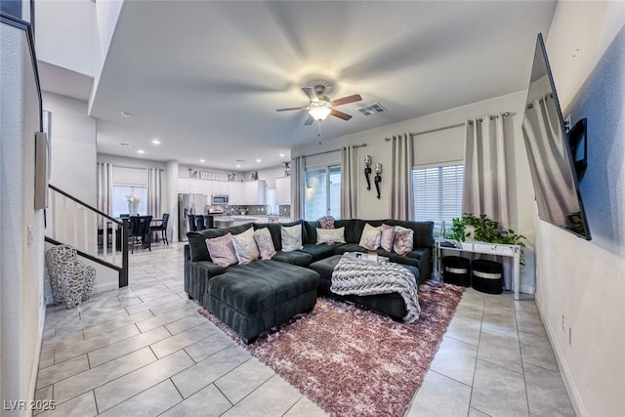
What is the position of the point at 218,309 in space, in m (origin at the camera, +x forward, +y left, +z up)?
(2.45, 0.98, -1.04)

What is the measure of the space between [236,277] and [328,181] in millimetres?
3778

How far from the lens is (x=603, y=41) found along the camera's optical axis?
118 centimetres

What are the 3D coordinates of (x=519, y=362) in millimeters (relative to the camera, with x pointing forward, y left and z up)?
(1869, -1631, -1219)

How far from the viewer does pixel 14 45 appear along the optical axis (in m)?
1.14

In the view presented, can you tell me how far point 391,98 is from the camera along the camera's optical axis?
348 cm

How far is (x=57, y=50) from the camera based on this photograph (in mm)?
3102

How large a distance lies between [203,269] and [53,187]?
7.97 ft

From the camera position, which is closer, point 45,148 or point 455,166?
point 45,148

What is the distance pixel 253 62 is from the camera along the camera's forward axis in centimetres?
255

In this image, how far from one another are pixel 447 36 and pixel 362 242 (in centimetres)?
306

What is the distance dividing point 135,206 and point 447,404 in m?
8.84

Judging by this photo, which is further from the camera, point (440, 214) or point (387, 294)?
point (440, 214)

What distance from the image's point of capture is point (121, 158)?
724 centimetres

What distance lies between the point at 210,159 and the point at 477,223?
7.39 metres

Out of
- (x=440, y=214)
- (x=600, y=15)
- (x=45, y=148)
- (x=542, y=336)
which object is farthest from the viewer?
(x=440, y=214)

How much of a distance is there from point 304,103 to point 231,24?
1660 mm

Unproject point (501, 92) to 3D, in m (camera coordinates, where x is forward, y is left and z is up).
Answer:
(3.37, -2.69, 1.65)

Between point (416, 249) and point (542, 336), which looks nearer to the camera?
point (542, 336)

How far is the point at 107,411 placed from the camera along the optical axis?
1441 millimetres

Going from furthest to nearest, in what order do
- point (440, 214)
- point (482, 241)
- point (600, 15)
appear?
point (440, 214) > point (482, 241) > point (600, 15)

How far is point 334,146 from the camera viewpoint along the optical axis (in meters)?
5.58

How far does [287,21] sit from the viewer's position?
6.71ft
